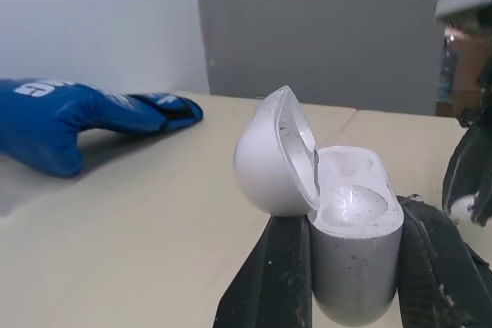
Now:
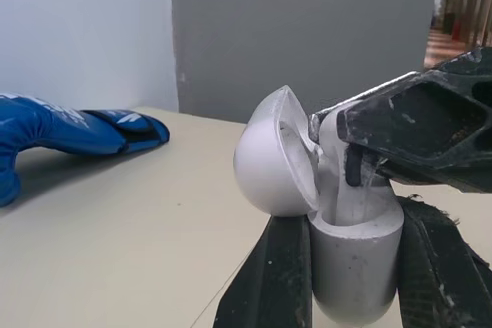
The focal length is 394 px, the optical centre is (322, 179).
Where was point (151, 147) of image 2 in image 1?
[188, 125]
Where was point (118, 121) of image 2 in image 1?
[158, 102]
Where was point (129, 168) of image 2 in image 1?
[169, 143]
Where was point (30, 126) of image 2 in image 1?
[88, 107]
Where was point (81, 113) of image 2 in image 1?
[126, 97]
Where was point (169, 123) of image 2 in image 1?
[202, 103]
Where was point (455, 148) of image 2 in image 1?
moved
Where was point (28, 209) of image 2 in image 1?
[90, 179]
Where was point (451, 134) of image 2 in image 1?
moved
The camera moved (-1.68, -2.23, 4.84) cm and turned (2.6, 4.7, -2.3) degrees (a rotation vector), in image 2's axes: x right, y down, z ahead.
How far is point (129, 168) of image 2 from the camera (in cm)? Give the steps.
In image 1: (169, 143)
Lens distortion: small
Corrected for the turn = (169, 143) rotated by (-2.6, -4.7, 2.3) degrees = (132, 153)
Shift in y = 153 - 168 = -15 px
Pixels from centre = 153 - 179 = -26 px
Depth = (focal length * move down - pixels from centre * move ahead) / shift = (394 * (-2.23) - (-26) * 4.84) / (-15) = (-878.62 - (-125.84)) / (-15) = -752.78 / (-15) = 50.2 cm
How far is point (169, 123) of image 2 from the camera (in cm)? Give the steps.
In image 1: (202, 103)
Lens distortion: small
Corrected for the turn = (202, 103) rotated by (-2.6, -4.7, 2.3) degrees = (170, 114)
Shift in y = 114 - 123 = -9 px, too small to triangulate
Depth ≈ 66.8 cm
